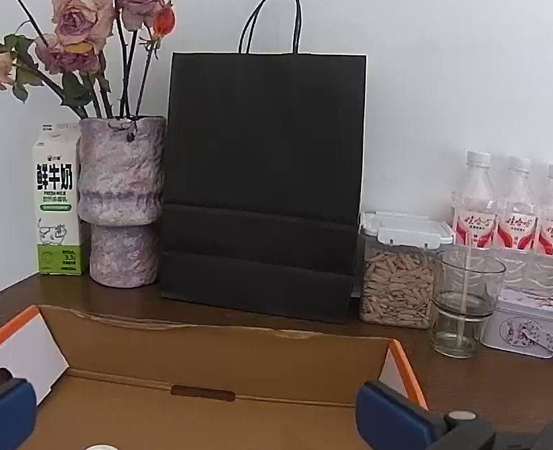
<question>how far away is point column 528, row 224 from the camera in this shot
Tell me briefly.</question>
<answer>60.3 cm.</answer>
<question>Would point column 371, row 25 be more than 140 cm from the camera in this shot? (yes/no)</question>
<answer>No.</answer>
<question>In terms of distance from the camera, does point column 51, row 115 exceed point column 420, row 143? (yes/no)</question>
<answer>Yes.</answer>
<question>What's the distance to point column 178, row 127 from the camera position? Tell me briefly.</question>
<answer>Maybe 61.3 cm.</answer>
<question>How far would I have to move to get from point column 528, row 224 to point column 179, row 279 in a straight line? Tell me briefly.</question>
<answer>Looks like 48.1 cm.</answer>
